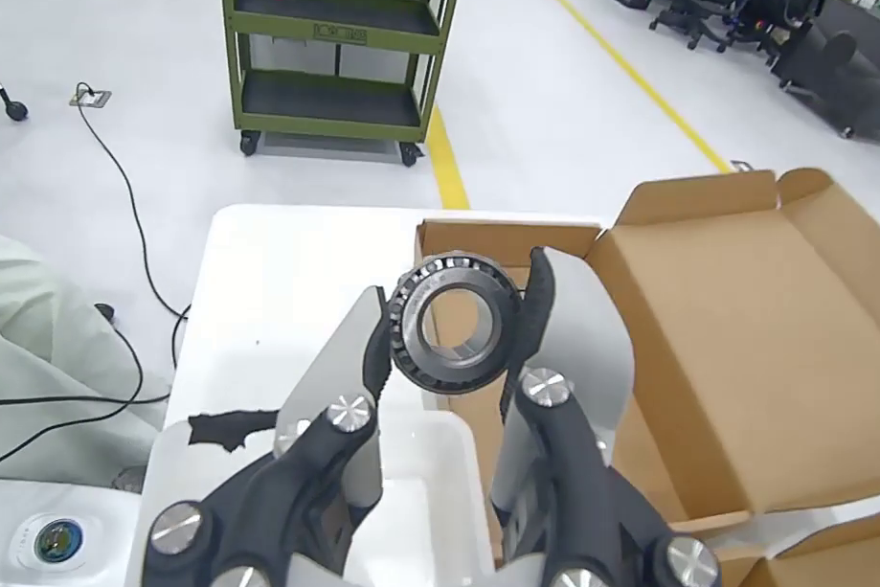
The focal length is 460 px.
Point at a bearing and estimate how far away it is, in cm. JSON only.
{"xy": [446, 369], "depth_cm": 12.0}
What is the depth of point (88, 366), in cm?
65.1
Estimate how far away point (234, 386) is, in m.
0.40
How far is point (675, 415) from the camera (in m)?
0.40
